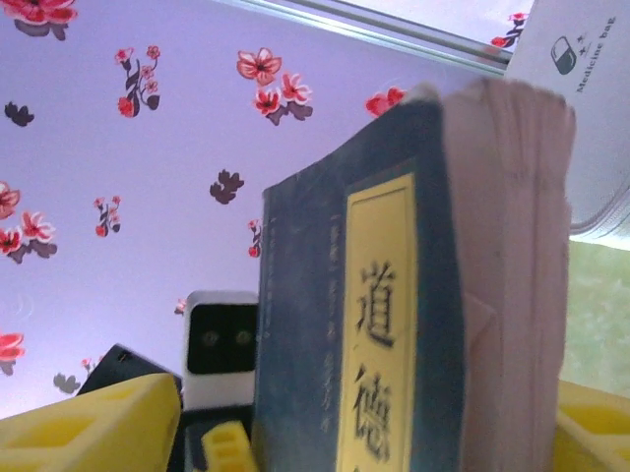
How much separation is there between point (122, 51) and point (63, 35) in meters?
0.09

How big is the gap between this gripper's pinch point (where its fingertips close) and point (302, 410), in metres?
0.02

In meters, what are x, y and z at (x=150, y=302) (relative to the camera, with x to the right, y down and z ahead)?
(-0.276, 0.108, 0.629)

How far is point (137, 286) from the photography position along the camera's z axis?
0.62 m

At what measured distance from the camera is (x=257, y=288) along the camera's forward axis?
64.3cm

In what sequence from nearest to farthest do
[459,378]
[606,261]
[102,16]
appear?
[459,378]
[606,261]
[102,16]

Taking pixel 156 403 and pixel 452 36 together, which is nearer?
pixel 156 403

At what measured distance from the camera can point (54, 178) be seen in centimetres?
59.0

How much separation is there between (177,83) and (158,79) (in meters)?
0.03

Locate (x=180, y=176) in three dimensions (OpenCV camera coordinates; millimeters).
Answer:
(-220, -96, 613)

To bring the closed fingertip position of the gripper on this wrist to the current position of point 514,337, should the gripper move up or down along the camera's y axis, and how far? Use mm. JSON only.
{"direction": "up", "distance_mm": 23}

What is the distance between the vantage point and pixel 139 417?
7.2cm

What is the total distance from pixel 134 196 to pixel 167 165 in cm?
7.2

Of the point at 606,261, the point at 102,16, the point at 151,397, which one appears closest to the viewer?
the point at 151,397

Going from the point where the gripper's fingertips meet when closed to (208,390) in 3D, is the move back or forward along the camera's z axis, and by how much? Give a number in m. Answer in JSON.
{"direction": "forward", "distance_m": 0.111}

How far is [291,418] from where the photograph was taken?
0.378ft

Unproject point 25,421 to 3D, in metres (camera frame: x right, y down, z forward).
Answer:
(-0.053, 0.034, 0.069)

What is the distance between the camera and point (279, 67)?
0.61 metres

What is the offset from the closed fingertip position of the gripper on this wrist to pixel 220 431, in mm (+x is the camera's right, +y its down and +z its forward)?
(-46, 54, 83)

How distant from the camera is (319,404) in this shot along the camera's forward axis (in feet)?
0.31

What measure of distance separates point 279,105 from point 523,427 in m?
0.62

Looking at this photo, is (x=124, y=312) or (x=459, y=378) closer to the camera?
(x=459, y=378)

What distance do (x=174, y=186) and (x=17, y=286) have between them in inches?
11.62

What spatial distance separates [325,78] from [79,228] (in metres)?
0.46

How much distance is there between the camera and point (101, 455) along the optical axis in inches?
2.38

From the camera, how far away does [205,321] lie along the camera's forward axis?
0.660ft
